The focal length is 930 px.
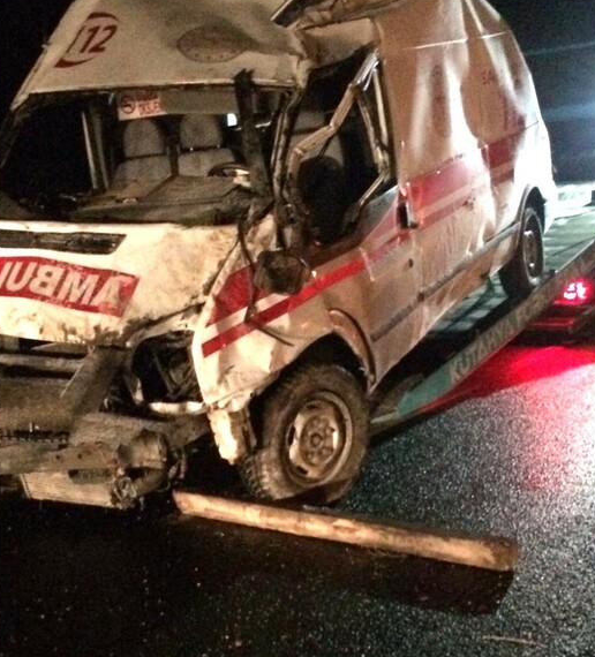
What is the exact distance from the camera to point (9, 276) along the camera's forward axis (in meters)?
4.30

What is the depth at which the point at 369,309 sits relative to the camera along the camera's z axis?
15.9 ft

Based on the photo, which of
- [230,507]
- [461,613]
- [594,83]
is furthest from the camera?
[594,83]

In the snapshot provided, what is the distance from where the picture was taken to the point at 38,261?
14.1 feet

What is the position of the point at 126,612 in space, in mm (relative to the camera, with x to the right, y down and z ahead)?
(-743, 1230, 4109)

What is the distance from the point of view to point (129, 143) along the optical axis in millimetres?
5545

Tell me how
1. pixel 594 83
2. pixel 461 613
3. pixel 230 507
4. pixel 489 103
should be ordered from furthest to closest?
pixel 594 83 > pixel 489 103 > pixel 230 507 > pixel 461 613

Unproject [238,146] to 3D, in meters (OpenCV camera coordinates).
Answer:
(-0.34, -1.05, 5.33)

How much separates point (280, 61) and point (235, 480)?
2281mm

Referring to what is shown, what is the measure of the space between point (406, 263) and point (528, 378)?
2149mm

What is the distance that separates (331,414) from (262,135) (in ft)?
4.72

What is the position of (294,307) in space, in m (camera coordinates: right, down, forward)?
(-0.01, -0.10, 4.32)

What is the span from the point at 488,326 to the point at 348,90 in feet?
7.51

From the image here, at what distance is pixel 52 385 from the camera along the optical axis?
13.5ft

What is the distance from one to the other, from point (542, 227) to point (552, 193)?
37cm

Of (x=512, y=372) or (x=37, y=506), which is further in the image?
(x=512, y=372)

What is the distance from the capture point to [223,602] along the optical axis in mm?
4111

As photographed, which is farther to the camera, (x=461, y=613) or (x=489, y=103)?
(x=489, y=103)

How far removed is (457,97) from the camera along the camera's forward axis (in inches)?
231

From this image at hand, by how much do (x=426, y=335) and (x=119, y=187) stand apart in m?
2.16

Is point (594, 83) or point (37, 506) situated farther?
point (594, 83)

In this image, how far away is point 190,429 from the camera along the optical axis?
4134mm

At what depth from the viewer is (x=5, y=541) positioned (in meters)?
4.91
